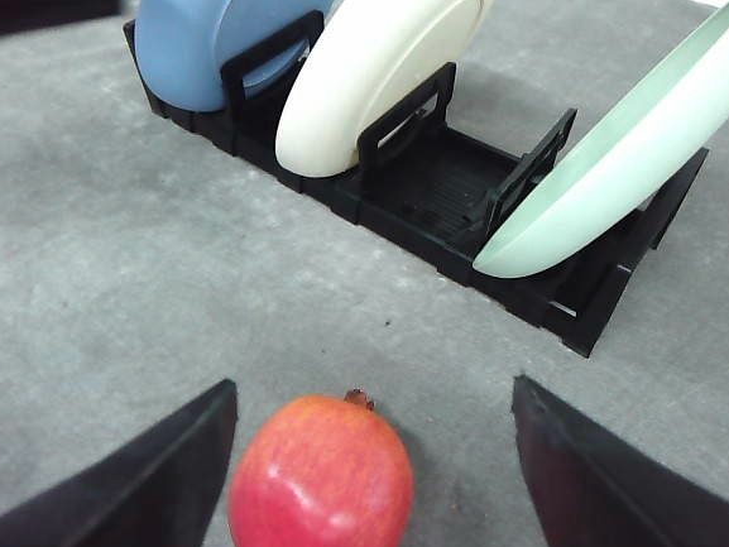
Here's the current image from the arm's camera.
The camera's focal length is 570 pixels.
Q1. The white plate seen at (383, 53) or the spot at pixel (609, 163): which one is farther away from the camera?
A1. the white plate seen at (383, 53)

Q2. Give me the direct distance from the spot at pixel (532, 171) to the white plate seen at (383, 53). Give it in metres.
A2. 0.123 metres

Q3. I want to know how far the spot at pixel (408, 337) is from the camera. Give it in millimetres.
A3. 349 millimetres

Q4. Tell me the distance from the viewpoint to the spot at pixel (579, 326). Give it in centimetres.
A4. 32.6 centimetres

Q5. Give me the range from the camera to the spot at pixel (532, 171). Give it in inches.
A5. 14.0 inches

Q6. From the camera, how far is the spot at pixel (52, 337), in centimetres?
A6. 35.4 centimetres

